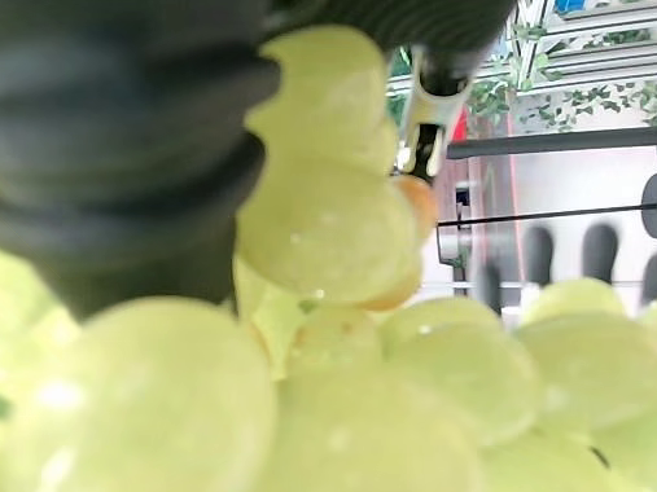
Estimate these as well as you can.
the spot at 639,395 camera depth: 86 millimetres
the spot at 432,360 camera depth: 83 millimetres
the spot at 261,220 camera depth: 65 millimetres
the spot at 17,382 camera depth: 64 millimetres
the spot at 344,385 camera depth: 63 millimetres
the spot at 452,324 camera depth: 84 millimetres
